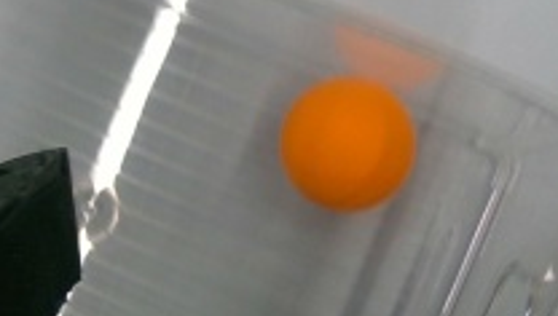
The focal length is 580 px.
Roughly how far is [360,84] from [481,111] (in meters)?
0.057

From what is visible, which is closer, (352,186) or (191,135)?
(352,186)

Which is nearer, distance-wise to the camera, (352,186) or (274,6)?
(352,186)

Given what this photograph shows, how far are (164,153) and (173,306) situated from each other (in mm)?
55

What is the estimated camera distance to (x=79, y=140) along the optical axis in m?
0.214

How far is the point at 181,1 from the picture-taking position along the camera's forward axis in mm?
209

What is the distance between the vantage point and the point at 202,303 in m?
0.211

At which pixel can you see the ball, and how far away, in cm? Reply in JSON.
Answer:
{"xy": [347, 140], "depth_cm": 15.9}

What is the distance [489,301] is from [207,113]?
0.118 m

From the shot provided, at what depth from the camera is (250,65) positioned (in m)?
0.206

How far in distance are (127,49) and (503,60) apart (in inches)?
5.23

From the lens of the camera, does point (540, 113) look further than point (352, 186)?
Yes

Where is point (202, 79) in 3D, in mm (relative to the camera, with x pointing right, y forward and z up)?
(-27, 208, 28)

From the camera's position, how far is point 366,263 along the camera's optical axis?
0.670ft

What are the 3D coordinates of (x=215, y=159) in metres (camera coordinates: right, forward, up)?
(-0.022, 0.209, 0.000)

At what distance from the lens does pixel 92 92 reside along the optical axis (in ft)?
0.698

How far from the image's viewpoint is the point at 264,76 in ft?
0.676

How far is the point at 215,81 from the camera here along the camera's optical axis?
0.681 feet
